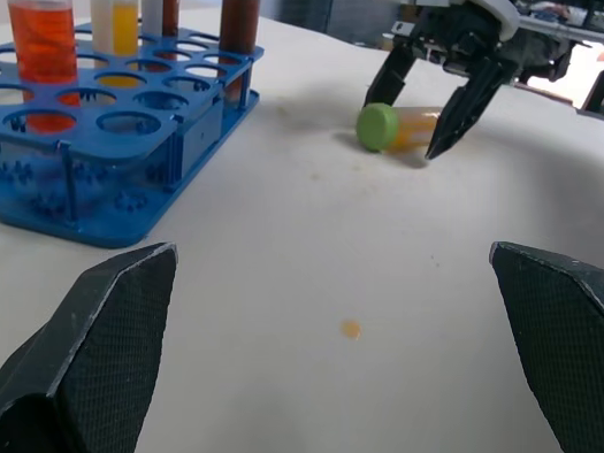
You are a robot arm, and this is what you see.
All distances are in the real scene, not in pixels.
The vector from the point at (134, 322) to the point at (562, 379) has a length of 0.07 m.
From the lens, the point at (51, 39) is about 0.22 m away.
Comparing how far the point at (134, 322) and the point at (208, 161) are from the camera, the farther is the point at (208, 161).
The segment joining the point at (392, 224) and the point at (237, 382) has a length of 0.14 m.
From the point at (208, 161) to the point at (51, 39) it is 0.11 m.
